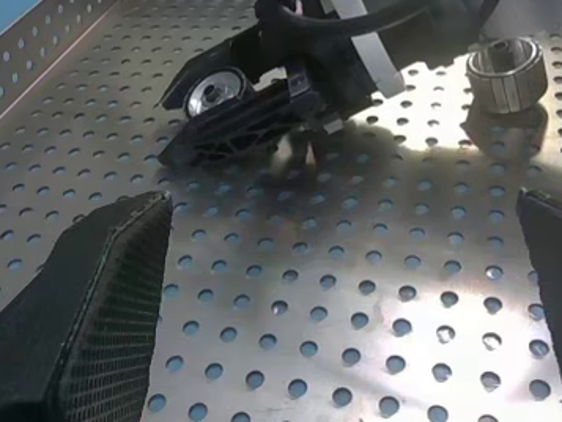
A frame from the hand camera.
What's the length of the vector from the point at <542, 150> to the point at <348, 122>?
Options: 9.0 centimetres | 5.2 centimetres
9.0 centimetres
What's the range from the camera to the point at <550, 416>?
Options: 18.6 centimetres | 13.0 centimetres
18.6 centimetres
whether the point at <293, 76> is farther from the viewer than the point at <348, 122>
Options: No | Yes
No
How far off is the point at <542, 150> from whoever took this picture?
Options: 2.5 centimetres | 5.6 centimetres | 12.2 centimetres | 26.7 centimetres
26.7 centimetres
what depth is the point at <257, 48> at
Options: 28.3 centimetres | 52.2 centimetres
28.3 centimetres
What depth would a depth sensor at the camera report for the point at <36, 240>?
Options: 5.1 centimetres | 27.5 centimetres | 9.0 centimetres | 15.7 centimetres
27.5 centimetres
So how far is the point at <257, 48> from the point at <550, 416>?
Options: 9.8 centimetres | 19.0 centimetres
19.0 centimetres
Can you tell how far the point at <247, 131> is from the camera?
Options: 48.7 centimetres | 15.7 centimetres | 27.7 centimetres | 8.9 centimetres
27.7 centimetres
